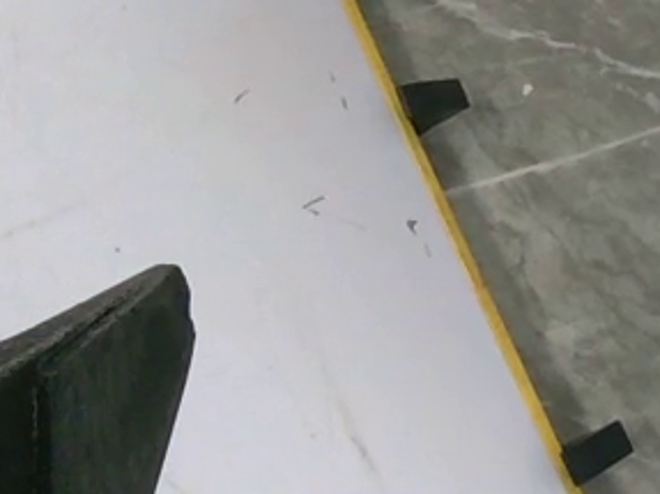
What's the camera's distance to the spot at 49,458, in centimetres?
approx. 10.4 cm
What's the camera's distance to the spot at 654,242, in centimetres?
approx. 36.1 cm
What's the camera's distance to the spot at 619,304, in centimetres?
approx. 36.0 cm
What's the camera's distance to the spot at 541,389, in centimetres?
approx. 35.9 cm
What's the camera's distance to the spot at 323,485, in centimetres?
approx. 28.7 cm
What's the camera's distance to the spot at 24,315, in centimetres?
approx. 26.7 cm
